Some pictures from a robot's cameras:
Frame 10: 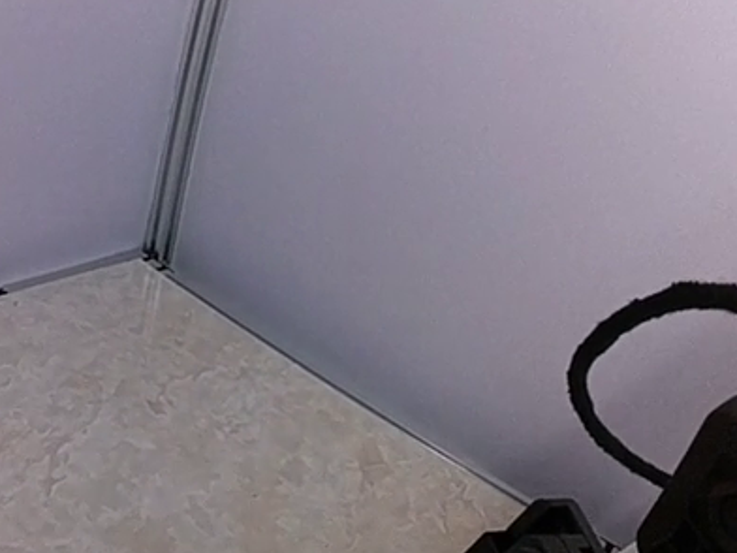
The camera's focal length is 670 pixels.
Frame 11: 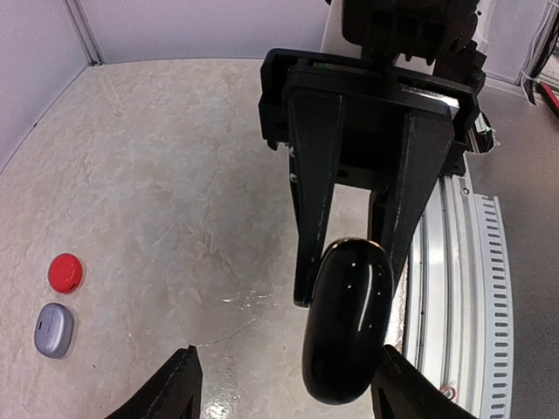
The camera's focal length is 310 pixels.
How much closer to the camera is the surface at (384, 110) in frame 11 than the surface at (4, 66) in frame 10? 46.3 centimetres
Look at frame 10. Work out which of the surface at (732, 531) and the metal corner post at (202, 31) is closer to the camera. the surface at (732, 531)
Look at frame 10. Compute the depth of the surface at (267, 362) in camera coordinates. ~70.5 centimetres
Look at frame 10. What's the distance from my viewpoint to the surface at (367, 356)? ~77.0 centimetres
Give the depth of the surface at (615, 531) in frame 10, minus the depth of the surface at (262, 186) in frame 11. 28.2 centimetres
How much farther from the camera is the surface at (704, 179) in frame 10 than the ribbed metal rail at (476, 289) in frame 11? 26.1 centimetres
